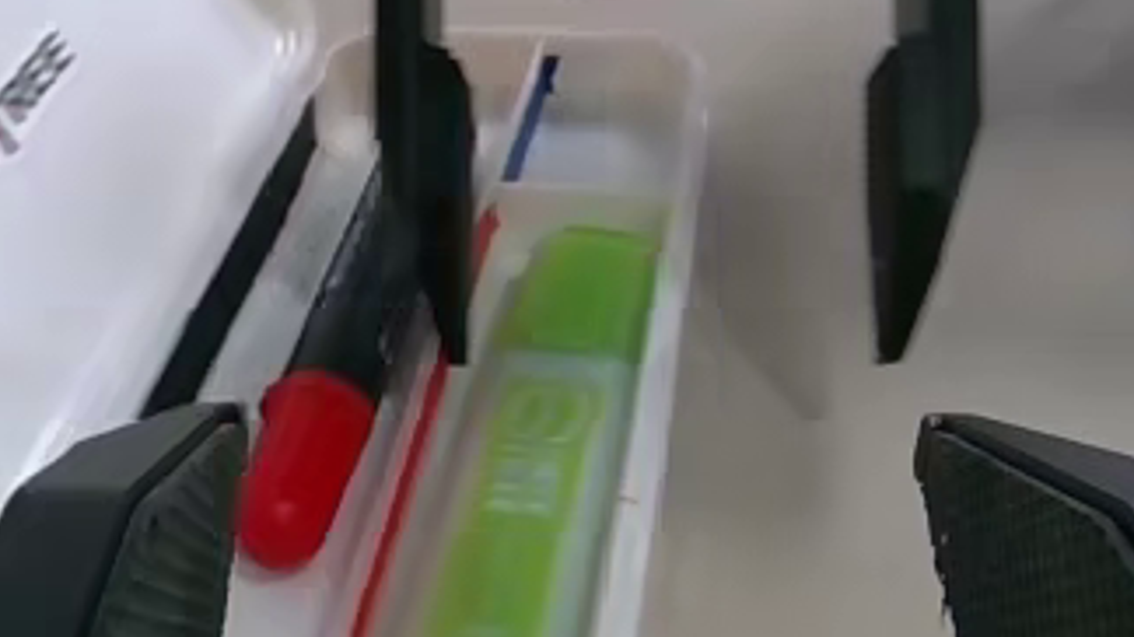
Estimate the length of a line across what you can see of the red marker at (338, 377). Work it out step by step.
Actual span ≈ 1.7 cm
Opposite edges: (293, 359), (384, 396)
Apparent span = √((384 - 293)² + (396 - 359)²) = 98 px
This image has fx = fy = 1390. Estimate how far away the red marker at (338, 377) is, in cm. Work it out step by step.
Depth = focal length × actual span / apparent span = 1390 × 1.7 / 98 = 24.1 cm
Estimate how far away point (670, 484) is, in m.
0.23
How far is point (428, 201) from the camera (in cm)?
23.9
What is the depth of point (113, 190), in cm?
22.7
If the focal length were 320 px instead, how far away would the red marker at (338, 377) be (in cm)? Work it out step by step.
Depth = focal length × actual span / apparent span = 320 × 1.7 / 98 = 5.6 cm
